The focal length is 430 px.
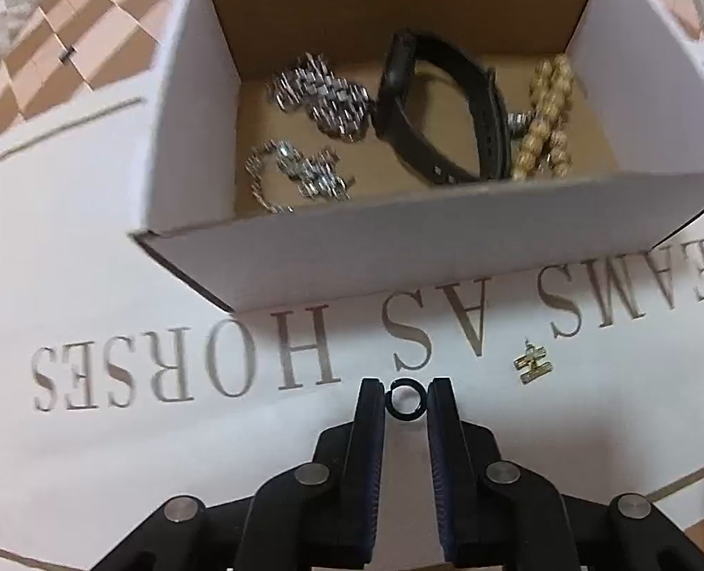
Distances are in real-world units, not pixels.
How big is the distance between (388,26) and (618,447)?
0.663 feet

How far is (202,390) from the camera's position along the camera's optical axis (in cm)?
14.9

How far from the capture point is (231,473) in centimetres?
14.0

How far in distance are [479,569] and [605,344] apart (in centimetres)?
9.8

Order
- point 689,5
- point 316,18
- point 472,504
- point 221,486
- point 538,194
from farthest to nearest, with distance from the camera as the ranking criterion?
point 689,5 > point 316,18 > point 221,486 > point 538,194 > point 472,504

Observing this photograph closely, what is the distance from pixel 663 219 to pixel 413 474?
0.126 metres

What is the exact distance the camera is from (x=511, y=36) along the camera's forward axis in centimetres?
17.4

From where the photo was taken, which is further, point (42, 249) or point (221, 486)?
point (42, 249)

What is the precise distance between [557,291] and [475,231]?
0.063 m

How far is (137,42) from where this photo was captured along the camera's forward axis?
0.694 feet

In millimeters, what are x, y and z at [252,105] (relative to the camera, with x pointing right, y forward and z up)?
(-48, 183, 83)

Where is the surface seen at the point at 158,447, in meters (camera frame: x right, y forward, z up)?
(-0.075, 0.144, -0.061)

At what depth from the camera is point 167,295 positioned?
16.1cm

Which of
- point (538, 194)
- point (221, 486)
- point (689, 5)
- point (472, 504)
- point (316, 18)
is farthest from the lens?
point (689, 5)

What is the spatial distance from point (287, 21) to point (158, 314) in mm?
134

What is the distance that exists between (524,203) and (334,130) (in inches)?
4.06

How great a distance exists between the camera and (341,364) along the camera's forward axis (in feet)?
0.489

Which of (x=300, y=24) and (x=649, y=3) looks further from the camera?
(x=300, y=24)

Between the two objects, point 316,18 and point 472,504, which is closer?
point 472,504

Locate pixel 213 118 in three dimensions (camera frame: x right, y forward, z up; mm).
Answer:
(-53, 147, 62)

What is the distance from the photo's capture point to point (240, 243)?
9.9cm

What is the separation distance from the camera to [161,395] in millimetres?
150

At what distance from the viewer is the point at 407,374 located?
146 mm
